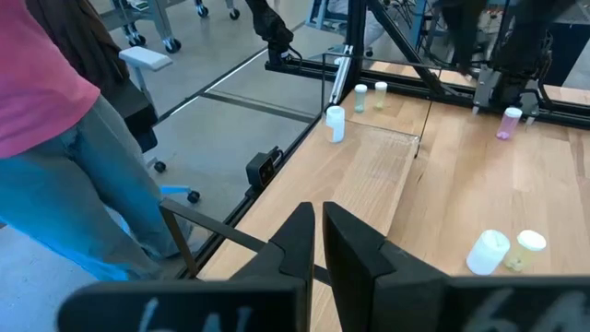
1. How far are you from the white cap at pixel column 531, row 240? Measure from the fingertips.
Around 38.9 cm to the white cap at pixel column 531, row 240.
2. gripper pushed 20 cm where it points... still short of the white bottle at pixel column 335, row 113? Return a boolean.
true
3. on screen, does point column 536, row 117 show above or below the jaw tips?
In the photo, point column 536, row 117 is above the jaw tips.
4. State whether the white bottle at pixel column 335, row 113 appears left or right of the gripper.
Right, I think.
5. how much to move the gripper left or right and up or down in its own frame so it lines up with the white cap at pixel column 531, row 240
The alignment correction needed for the white cap at pixel column 531, row 240 in the end effector's frame is 28.4 cm to the right and 16.0 cm down.
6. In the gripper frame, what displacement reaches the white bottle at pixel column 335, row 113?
Using the gripper's own axes, the move from the fingertips to the white bottle at pixel column 335, row 113 is 6.2 cm to the right, 4.6 cm down and 43.0 cm forward.
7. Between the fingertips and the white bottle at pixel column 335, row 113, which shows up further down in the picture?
In the picture, the fingertips appear further down.
